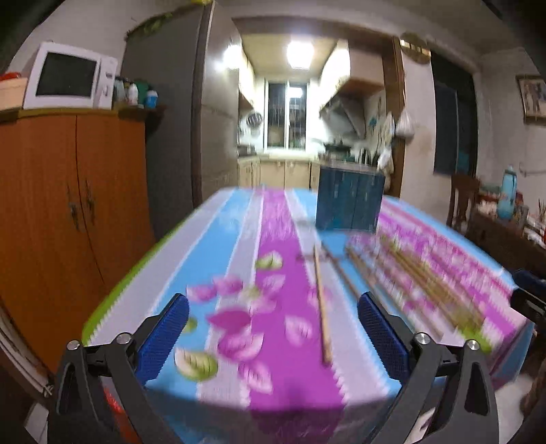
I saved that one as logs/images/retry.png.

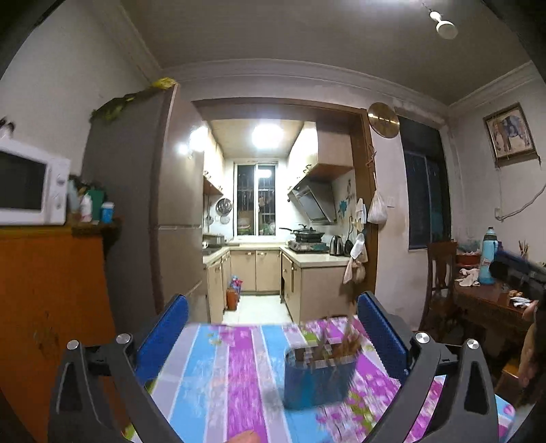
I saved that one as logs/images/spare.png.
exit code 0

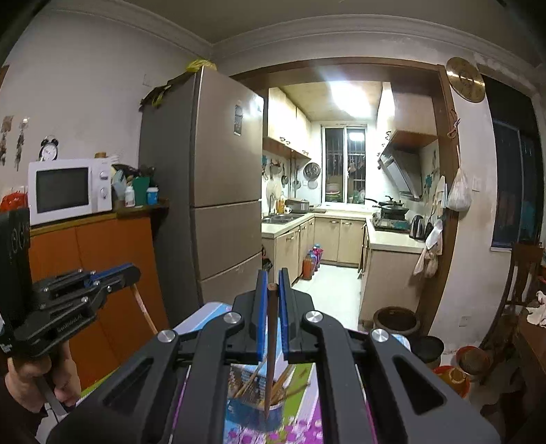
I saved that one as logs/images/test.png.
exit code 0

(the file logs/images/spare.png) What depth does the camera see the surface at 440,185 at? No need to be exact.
1719 millimetres
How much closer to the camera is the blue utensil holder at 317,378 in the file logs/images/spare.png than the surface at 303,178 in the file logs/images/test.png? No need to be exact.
3194 millimetres
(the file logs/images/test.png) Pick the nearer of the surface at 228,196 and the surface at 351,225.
the surface at 228,196
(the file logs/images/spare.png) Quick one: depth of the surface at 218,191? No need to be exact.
3135 millimetres
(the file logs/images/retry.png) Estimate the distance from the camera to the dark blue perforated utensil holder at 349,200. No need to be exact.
407 millimetres
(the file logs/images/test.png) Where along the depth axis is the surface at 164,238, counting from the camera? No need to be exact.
1039 millimetres
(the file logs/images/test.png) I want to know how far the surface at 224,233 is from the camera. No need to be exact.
1068 millimetres
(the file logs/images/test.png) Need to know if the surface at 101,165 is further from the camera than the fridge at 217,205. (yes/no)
no
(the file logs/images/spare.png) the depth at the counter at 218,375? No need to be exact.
432 millimetres
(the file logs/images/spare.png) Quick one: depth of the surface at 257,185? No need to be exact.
3741 millimetres
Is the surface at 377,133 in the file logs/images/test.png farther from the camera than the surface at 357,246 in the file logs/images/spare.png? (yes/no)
yes
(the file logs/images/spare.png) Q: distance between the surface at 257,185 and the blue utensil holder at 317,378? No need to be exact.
3629 millimetres
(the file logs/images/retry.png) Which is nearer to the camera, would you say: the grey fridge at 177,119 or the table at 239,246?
the table
